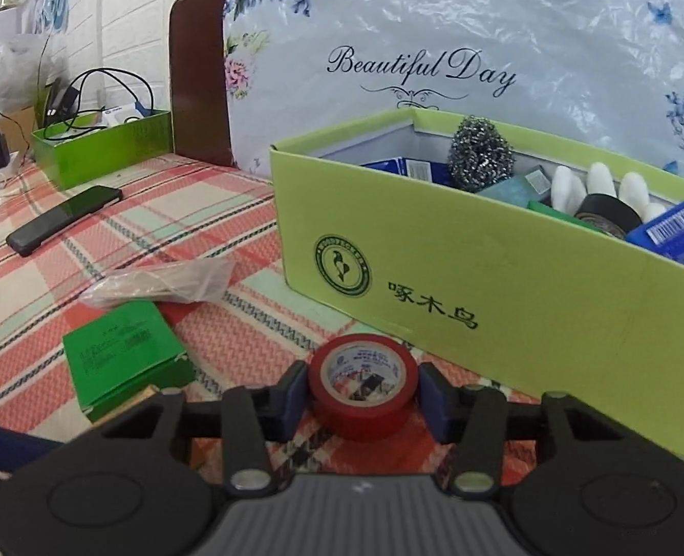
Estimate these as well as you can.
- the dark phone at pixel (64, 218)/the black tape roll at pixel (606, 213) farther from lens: The dark phone
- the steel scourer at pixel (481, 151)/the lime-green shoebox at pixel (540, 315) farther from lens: The steel scourer
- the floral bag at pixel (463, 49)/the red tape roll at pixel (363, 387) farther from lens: The floral bag
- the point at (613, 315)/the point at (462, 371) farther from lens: The point at (462, 371)
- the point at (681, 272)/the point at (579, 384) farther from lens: The point at (579, 384)
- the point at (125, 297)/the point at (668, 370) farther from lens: The point at (125, 297)
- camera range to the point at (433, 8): 9.5 inches
